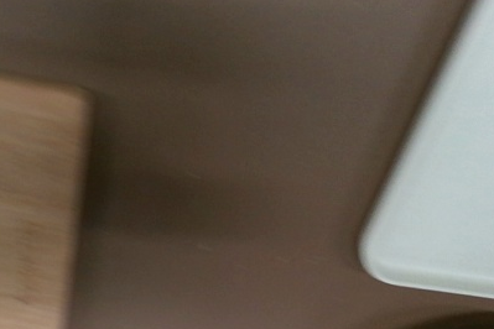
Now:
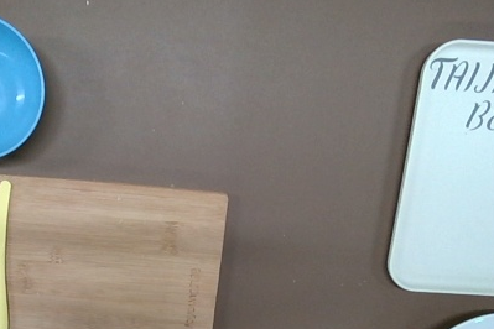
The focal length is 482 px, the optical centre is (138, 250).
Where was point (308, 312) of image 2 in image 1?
[221, 293]
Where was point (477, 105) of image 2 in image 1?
out of view
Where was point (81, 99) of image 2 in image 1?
out of view
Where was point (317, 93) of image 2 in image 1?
out of view
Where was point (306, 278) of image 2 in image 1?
[223, 246]
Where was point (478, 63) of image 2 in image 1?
out of view
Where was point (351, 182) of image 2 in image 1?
[331, 89]
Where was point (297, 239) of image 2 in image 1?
[216, 183]
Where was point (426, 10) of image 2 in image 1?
out of view
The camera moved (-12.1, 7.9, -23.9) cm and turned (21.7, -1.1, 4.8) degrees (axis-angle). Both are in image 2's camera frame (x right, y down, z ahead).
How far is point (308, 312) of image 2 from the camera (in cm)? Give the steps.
Match in image 1: (221, 293)
Lens distortion: small
Without the rotation = (221, 293) rotated by (-21.7, 1.1, -4.8) degrees = (253, 485)
Shift in y = 485 - 312 = 173 px
Pixels from centre = 485 - 250 = 235 px
Depth = (focal length × move down - pixels from centre × move ahead) / shift = (482 × 7.9 - 235 × (-23.9)) / 173 = (3807.8 - (-5616.5)) / 173 = 9424.3 / 173 = 54.5 cm
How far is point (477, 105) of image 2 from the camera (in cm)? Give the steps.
Match in image 1: out of view, so can't triangulate
Depth by eye ≈ 49.3 cm
